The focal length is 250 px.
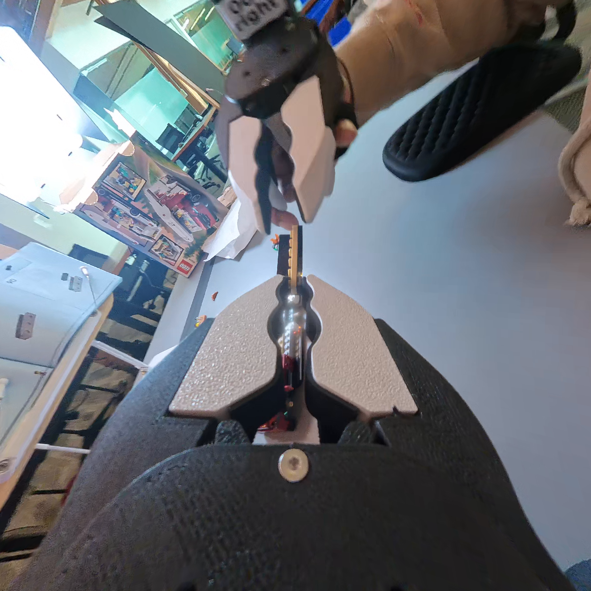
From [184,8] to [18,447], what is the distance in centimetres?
780.4

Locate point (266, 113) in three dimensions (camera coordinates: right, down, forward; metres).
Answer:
(-0.022, -0.137, 0.186)

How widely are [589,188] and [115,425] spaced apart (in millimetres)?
278

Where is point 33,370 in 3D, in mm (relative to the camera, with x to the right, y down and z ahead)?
(-328, 94, 310)

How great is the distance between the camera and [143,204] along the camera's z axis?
1.851ft

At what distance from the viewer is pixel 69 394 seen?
1.306m

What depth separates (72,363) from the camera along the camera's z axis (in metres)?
0.336

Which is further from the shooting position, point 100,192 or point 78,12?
point 78,12

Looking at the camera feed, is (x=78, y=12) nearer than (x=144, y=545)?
No

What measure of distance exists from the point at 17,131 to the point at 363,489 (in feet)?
2.729

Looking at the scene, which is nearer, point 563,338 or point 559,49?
point 563,338

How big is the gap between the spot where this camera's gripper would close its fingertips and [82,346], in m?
0.376

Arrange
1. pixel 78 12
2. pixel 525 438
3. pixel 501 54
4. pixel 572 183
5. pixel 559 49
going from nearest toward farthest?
pixel 525 438, pixel 572 183, pixel 559 49, pixel 501 54, pixel 78 12

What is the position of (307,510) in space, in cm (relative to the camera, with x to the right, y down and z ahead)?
(0.2, 3.8, 4.4)

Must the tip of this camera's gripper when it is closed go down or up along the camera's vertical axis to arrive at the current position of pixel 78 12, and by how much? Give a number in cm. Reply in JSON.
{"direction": "up", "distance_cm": 477.1}

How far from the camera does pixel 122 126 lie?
1.815ft

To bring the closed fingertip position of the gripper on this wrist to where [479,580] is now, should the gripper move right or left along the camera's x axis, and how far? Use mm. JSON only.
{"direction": "right", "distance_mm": 28}

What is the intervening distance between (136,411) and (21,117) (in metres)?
0.783

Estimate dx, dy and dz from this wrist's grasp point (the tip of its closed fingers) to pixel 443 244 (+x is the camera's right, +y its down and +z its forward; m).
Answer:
(0.145, -0.041, 0.097)

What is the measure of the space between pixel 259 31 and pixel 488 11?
0.225m

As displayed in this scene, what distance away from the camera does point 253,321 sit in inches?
3.68

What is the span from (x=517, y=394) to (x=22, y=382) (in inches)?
19.57

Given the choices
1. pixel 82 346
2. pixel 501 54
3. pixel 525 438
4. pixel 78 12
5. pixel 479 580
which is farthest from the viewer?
pixel 78 12

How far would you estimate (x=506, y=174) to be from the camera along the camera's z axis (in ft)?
0.771

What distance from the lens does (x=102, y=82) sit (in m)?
4.463

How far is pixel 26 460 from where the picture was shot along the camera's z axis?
0.923 ft

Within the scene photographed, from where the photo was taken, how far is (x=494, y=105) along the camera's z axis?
10.20 inches
